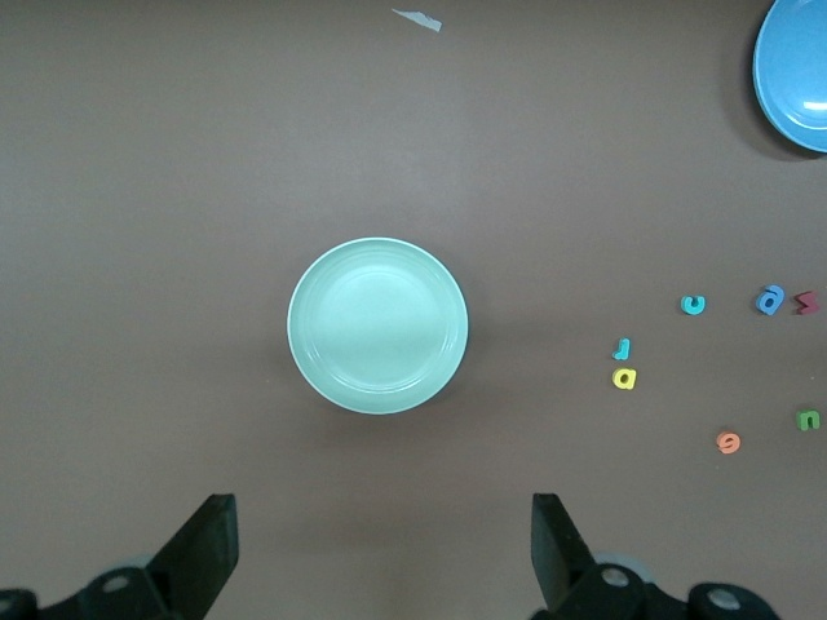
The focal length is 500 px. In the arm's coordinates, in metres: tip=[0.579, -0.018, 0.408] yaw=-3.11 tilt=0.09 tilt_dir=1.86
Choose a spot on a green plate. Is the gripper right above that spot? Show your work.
Green plate: at (377, 317)
Going straight down, the gripper lands at: (399, 306)
Offset right in the picture ≈ -0.024 m
Offset up in the picture ≈ -0.012 m
Picture right, in the arm's axes = (cos(yaw), sin(yaw)) = (cos(-3.11), sin(-3.11)) = (-1.000, -0.032)
Picture up, in the arm's axes = (-sin(yaw), cos(yaw)) = (0.032, -1.000)
Move = offset right × picture right + offset up × picture up = -0.024 × (-1.000, -0.032) + (-0.012) × (0.032, -1.000) = (0.024, 0.013) m
New position = tip + move = (0.579, -0.018) + (0.024, 0.013) = (0.603, -0.005) m
Length of the move = √(0.024² + 0.013²) = 0.027 m
Lined up (within 0.02 m)? 0.027 ≥ 0.02, so no
